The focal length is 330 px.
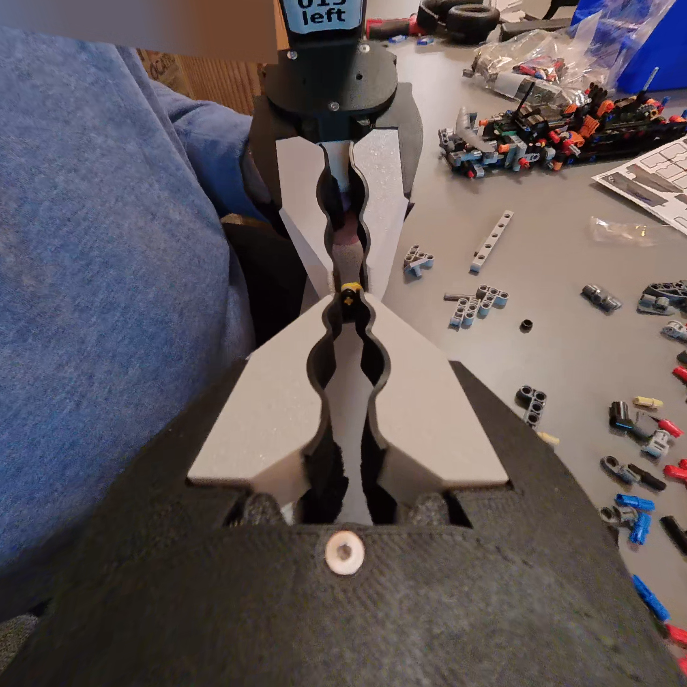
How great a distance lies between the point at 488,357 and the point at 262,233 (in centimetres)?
32.6

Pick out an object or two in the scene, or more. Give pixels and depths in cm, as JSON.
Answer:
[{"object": "sticker sheet", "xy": [684, 178], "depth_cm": 30.3}, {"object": "part-built model", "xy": [562, 136], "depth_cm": 32.7}, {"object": "grey beam", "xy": [492, 241], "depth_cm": 27.7}]

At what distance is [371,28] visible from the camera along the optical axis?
2.148ft

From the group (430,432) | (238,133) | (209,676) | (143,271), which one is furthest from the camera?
(238,133)

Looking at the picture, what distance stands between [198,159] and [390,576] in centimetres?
34.5

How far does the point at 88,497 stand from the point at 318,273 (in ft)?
0.525

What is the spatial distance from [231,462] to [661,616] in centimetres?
19.7

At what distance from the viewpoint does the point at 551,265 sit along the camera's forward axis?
265 mm

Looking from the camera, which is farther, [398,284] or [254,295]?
[254,295]

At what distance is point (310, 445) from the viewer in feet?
0.233

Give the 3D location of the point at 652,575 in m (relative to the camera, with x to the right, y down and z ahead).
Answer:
(0.143, 0.106, 0.154)

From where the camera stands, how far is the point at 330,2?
15.2 cm

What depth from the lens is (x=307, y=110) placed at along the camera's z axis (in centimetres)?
16.7

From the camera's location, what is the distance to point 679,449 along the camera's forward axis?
0.594 feet

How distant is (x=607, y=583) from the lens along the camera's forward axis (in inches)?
2.01

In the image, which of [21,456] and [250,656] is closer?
[250,656]

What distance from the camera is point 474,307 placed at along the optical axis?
24.2 centimetres

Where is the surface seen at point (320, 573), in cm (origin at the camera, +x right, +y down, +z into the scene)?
(-0.3, 3.3, 4.9)
